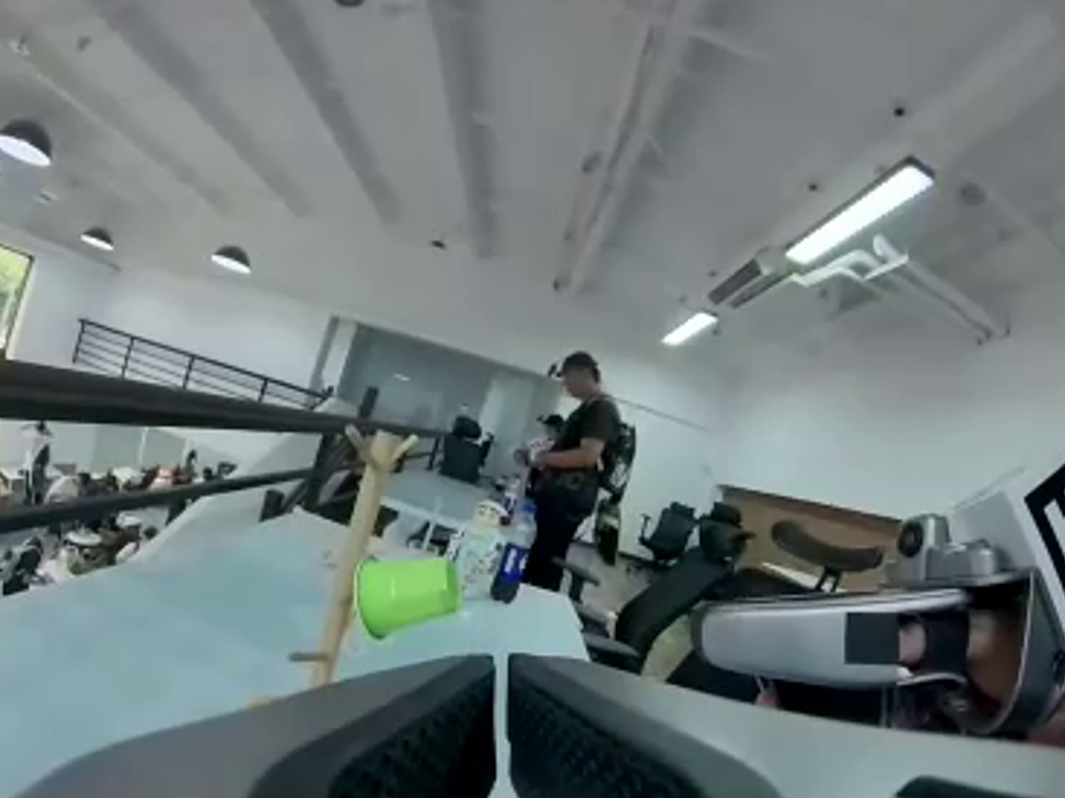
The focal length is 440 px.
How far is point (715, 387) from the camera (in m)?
5.704
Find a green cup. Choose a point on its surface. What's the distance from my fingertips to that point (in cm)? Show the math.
Where the fingertips would meet: pixel (526, 639), depth ≈ 11.0 cm
Green cup: pixel (401, 590), depth ≈ 35.6 cm
Forward = object depth − fingertip depth = 35.6 − 11.0 = 24.6 cm
Right of the fingertips ≈ -8.8 cm
Down from the fingertips ≈ 7.7 cm
Distance = √(forward² + right² + down²) = √(24.6² + (-8.8)² + 7.7²) = 27.2 cm
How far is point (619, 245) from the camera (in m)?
4.646
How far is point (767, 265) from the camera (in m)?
2.850
